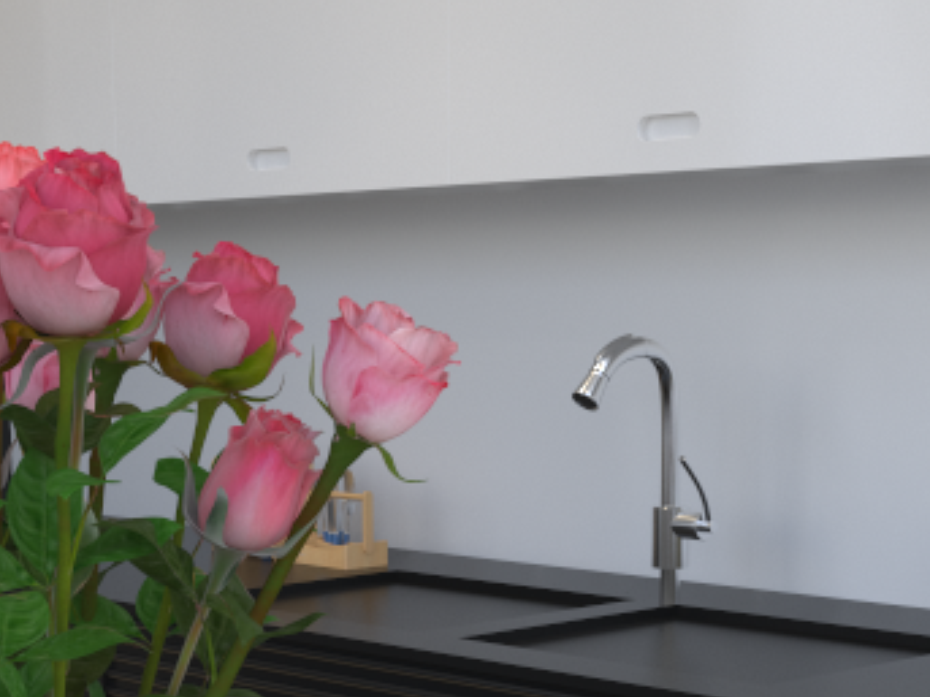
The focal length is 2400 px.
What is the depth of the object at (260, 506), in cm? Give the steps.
Endpoints: (206, 491), (309, 491)
Real size ≈ 19.8 cm
Size in pixels = 309 - 206 = 103 px
Depth = focal length * real size / size in pixels = 2400 * 19.8 / 103 = 461.4 cm
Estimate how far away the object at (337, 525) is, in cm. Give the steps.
Endpoints: (297, 557), (387, 557)
Real size ≈ 16.6 cm
Size in pixels = 387 - 297 = 90 px
Depth = focal length * real size / size in pixels = 2400 * 16.6 / 90 = 442.7 cm
